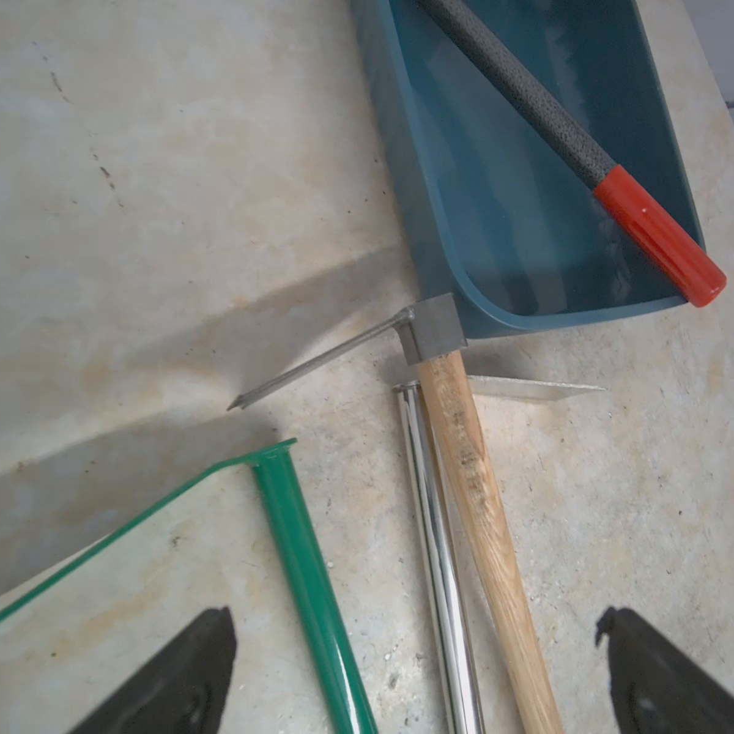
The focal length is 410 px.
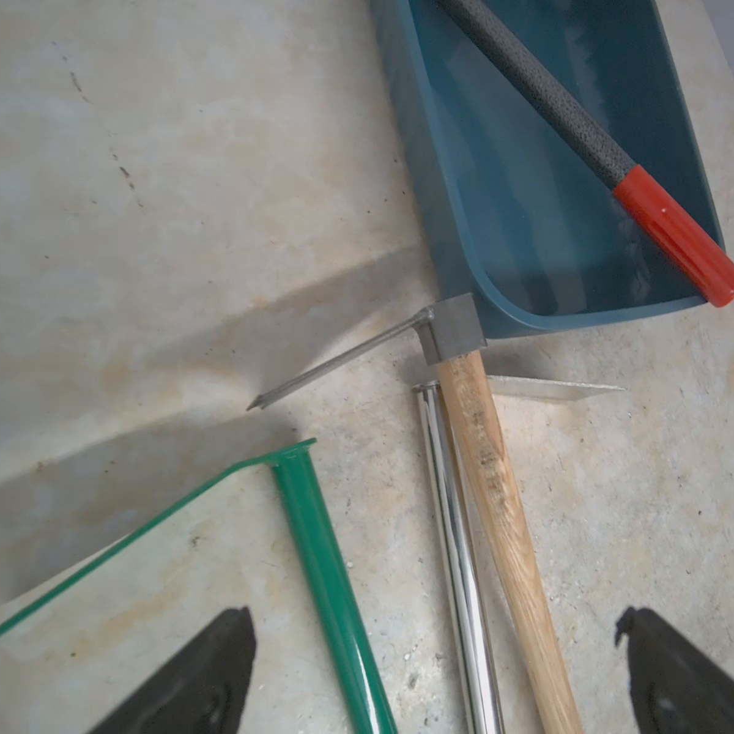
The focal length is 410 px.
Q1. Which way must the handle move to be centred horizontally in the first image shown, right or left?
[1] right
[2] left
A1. [2] left

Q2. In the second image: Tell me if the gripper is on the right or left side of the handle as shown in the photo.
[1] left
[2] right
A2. [1] left

